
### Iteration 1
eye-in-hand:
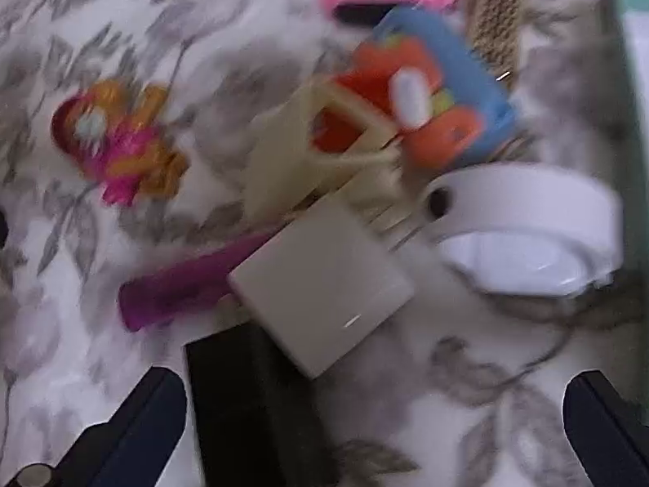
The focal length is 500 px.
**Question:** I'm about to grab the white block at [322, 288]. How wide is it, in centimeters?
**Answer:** About 4.3cm


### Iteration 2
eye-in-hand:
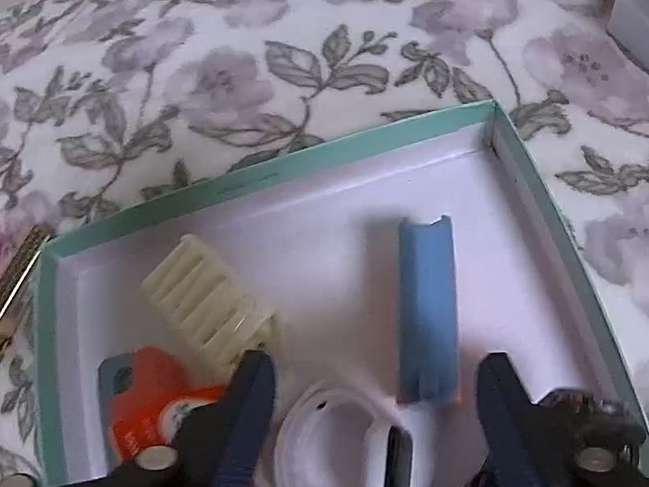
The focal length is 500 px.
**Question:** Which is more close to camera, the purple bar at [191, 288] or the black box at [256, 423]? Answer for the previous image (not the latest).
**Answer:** The black box

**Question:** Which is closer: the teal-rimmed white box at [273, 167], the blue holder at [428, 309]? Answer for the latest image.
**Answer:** The blue holder

